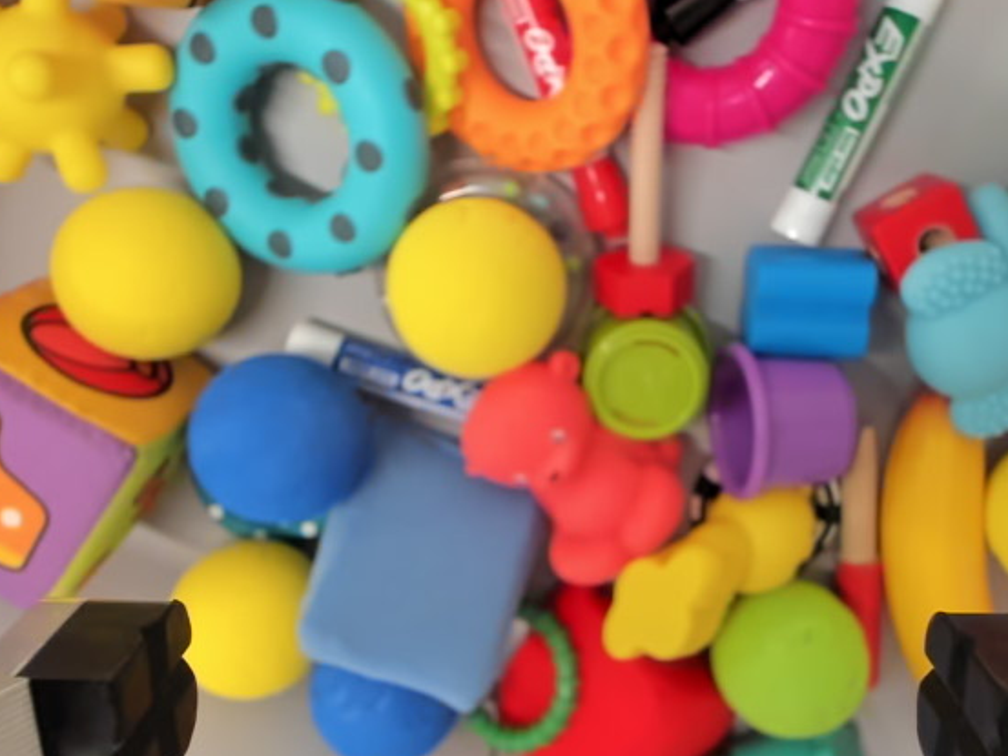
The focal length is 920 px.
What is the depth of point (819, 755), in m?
0.37
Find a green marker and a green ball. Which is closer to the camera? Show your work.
Green marker: at (910, 11), depth: about 30.8 cm
Green ball: at (788, 658), depth: about 34.5 cm
Depths: 30.8 < 34.5
Answer: green marker
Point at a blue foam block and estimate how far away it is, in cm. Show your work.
Location: (423, 563)
Opposite edges: (326, 530), (520, 597)
Span in the image = sqrt((520 - 326)^2 + (597 - 530)^2) = 205 px
Actual span: about 7.7 cm
Distance from the camera = focal length * actual span / span in the image = 920 * 7.7 / 205 = 34.6 cm
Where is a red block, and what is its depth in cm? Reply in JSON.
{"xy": [923, 214], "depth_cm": 31.5}
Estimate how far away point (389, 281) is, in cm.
31.1
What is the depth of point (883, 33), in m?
0.31
